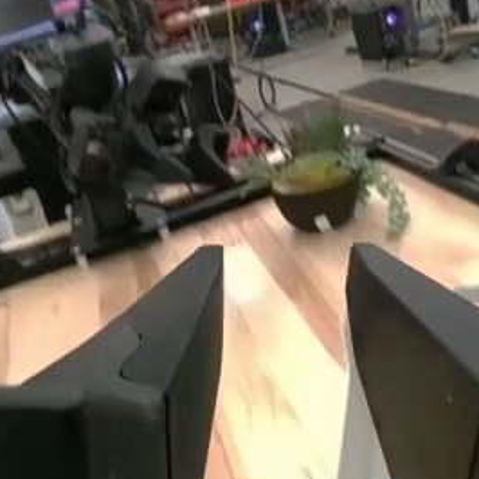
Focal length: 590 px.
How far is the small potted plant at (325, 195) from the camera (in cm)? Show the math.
Actual span ≈ 11.2 cm
Opposite edges: (290, 223), (369, 161)
Span in pixels = √((369 − 290)² + (223 − 161)²) = 100 px
Distance from the camera = focal length × actual span ÷ span in pixels = 590 × 11.2 ÷ 100 = 66.1 cm
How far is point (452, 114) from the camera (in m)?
3.539
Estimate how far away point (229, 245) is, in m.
0.674
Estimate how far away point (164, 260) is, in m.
0.681
